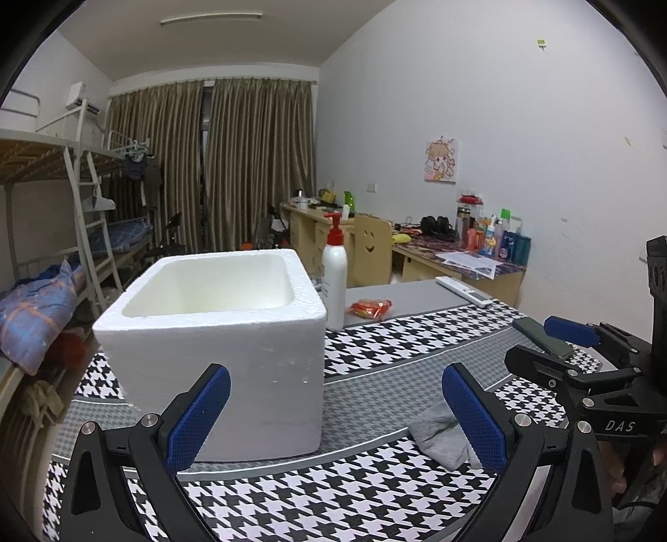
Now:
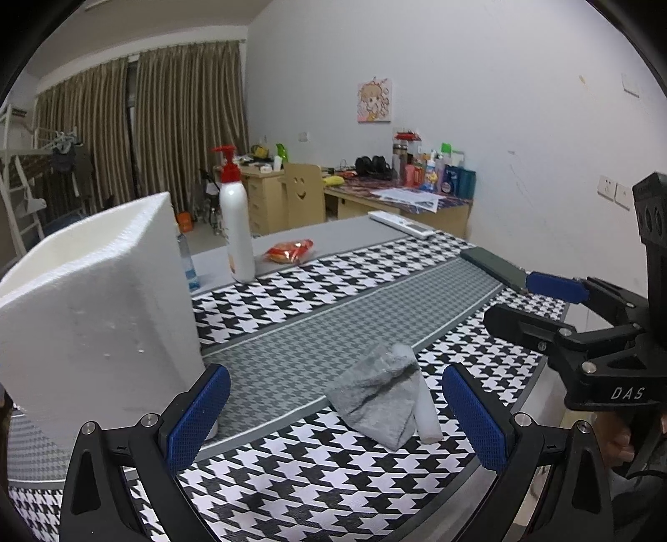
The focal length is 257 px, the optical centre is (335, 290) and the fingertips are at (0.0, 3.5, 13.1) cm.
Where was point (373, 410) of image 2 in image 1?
[440, 441]
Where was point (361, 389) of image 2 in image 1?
[436, 424]
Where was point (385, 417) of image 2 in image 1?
[448, 446]
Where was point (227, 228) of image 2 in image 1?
[328, 283]
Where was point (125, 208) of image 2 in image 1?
[255, 255]
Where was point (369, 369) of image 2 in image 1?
[440, 410]
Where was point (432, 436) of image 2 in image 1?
[478, 464]
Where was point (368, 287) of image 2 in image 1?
[437, 347]
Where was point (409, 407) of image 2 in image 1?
[466, 441]
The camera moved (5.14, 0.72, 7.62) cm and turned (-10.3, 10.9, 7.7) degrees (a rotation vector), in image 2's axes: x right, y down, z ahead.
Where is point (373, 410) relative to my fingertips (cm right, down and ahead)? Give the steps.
Match in image 1: (440, 441)
Lens distortion: too large to triangulate
Estimated depth: about 18.1 cm
Right of the camera: about 2.9 cm
Down from the camera: about 9.2 cm
From the fingertips = (right, down, depth) - fingertips = (2.9, 9.2, 18.1) - (0.0, 3.5, 13.1) = (2.9, 5.7, 5.0) cm
Between the fingers? no
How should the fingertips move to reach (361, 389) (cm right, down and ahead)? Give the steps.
Match in image 1: (436, 424)
Lens distortion: too large to triangulate
Estimated depth: about 17.7 cm
Right of the camera: about 1.9 cm
Down from the camera: about 7.3 cm
From the fingertips = (right, down, depth) - fingertips = (1.9, 7.3, 17.7) - (0.0, 3.5, 13.1) = (1.9, 3.8, 4.6) cm
Between the fingers? no
